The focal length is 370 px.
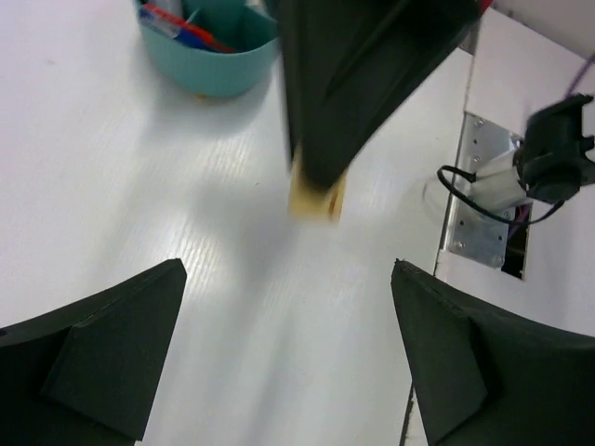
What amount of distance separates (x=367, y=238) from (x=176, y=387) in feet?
0.841

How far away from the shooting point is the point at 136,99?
1.275ft

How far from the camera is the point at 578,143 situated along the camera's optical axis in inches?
12.92

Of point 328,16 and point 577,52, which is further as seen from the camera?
point 577,52

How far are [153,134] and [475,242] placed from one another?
15.98 inches

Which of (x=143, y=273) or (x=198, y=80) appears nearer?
(x=143, y=273)

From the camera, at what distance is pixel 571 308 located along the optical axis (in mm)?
487

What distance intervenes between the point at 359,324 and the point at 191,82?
315mm

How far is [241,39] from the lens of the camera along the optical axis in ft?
1.242

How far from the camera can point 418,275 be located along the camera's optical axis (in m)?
0.121

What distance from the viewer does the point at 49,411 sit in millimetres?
72

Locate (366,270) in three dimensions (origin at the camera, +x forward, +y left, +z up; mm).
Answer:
(422, -76, -55)

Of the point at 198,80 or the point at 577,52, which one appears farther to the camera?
the point at 577,52

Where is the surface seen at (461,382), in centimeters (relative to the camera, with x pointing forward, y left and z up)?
(8.6, -3.8, -3.8)

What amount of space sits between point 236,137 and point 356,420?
0.334 metres

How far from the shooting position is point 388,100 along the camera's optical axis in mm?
123

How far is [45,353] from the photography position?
70 millimetres
